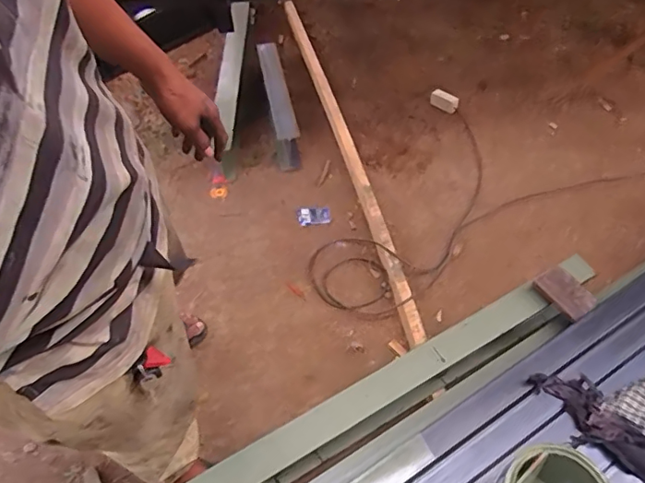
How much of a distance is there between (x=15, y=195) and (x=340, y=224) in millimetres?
1463

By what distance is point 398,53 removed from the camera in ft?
7.826

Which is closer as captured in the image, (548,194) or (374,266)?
(374,266)

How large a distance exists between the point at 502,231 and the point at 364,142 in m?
0.636

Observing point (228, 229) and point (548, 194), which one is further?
point (548, 194)

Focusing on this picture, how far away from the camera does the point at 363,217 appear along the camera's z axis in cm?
172.8

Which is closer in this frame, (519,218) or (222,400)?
(222,400)

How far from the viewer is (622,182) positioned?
190.7 cm

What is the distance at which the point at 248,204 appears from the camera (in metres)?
1.776

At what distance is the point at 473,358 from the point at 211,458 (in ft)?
2.257

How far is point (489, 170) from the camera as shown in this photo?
203.2 cm

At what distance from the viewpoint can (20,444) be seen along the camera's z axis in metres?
1.285

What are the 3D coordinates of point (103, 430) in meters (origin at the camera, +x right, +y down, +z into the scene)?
(-0.251, 0.218, 0.603)

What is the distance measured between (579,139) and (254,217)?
1270mm

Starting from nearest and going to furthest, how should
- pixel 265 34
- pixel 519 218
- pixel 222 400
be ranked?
pixel 222 400
pixel 519 218
pixel 265 34

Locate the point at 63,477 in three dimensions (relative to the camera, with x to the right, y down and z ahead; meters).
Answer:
(-0.611, 0.555, 1.238)

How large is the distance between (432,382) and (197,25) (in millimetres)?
1341

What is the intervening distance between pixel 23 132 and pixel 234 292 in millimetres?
1252

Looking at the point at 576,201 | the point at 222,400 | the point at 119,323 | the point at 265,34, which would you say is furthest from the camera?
the point at 265,34

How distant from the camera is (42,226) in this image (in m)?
0.329

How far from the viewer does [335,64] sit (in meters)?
2.331

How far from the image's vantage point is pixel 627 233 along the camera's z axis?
1719 mm

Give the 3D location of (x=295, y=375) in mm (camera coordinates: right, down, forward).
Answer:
(-70, 352, 1378)
